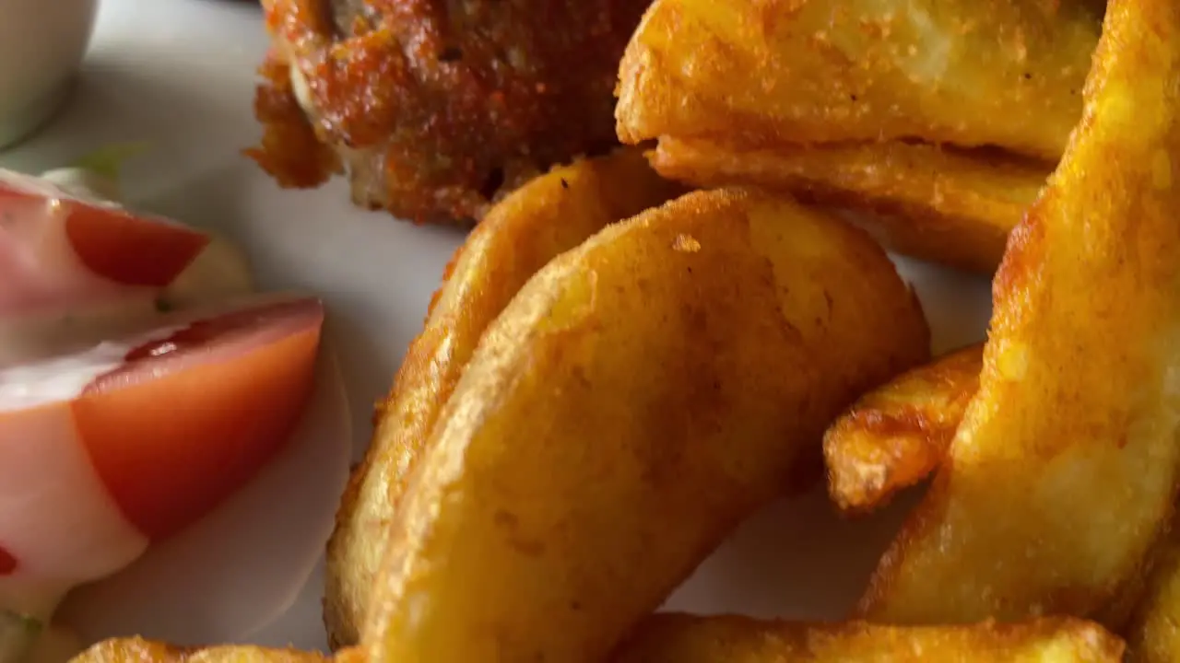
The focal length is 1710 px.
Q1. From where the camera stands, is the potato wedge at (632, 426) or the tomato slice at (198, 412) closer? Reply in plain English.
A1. Comparing how far the potato wedge at (632, 426) and the tomato slice at (198, 412) are from the camera, the nearer is the potato wedge.

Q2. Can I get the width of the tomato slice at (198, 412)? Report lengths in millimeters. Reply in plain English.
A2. Width-wise, the tomato slice at (198, 412) comes in at 19 mm.

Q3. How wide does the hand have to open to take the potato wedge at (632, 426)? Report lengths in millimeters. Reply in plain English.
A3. The true width of the potato wedge at (632, 426) is 27 mm.

